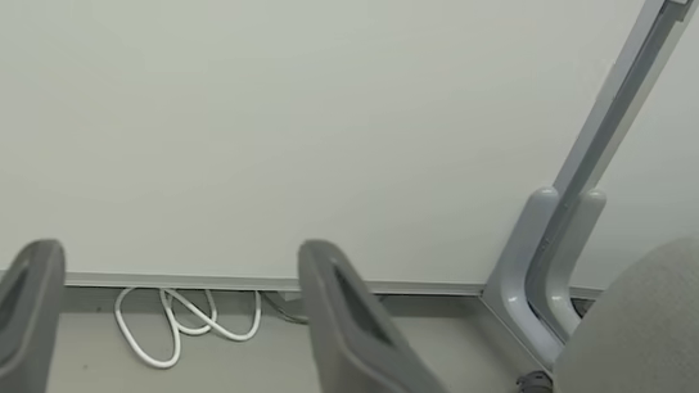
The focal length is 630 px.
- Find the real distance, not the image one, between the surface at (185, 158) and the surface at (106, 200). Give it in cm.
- ~10.2 centimeters
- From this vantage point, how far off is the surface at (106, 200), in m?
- ~0.662 meters
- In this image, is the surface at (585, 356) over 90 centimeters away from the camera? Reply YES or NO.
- NO
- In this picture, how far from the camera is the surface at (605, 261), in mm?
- ~1004 millimeters
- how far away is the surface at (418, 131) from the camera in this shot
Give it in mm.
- ~764 millimeters
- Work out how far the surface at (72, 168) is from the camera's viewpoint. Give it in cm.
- ~62.8 centimeters
